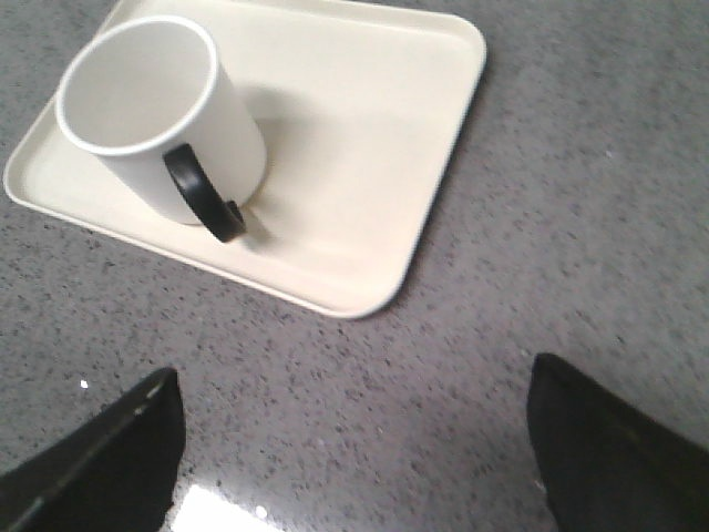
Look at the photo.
After mirroring the image top-to-bottom, is the white cylindrical mug @ <149, 100> on the right or left side?
[A] left
[B] right
Answer:
[A] left
If you had to point to where the white cylindrical mug @ <149, 100> is, would you point right or left of centre?
[A] right
[B] left
Answer:
[B] left
